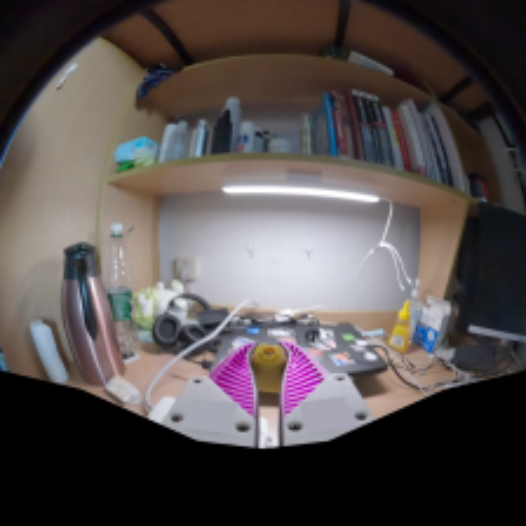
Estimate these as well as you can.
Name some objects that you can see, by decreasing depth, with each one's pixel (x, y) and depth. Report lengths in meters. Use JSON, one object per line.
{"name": "plush toy", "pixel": [149, 304], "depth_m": 0.513}
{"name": "white bottle", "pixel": [414, 301], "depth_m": 0.496}
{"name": "black headphones", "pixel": [167, 332], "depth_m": 0.478}
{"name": "white bottle", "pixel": [233, 104], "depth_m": 0.453}
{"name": "yellow bottle", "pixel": [400, 336], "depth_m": 0.444}
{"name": "clear plastic bottle", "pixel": [116, 264], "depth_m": 0.391}
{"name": "book", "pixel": [358, 144], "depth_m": 0.388}
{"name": "book", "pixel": [327, 104], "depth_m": 0.388}
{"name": "book", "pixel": [341, 139], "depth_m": 0.387}
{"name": "white bottle", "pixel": [198, 146], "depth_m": 0.384}
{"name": "book", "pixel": [395, 144], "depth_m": 0.384}
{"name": "book", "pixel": [383, 137], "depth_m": 0.378}
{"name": "book", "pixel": [365, 130], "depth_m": 0.378}
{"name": "book", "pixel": [407, 120], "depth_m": 0.327}

